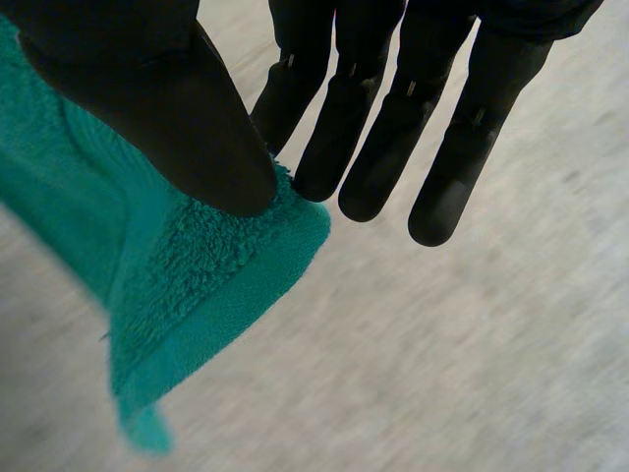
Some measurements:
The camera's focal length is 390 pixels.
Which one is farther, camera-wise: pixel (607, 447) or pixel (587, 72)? Pixel (587, 72).
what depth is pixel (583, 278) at Looks like 55.7 cm.
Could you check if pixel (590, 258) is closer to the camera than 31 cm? no
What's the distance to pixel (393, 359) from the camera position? About 50.7 cm.
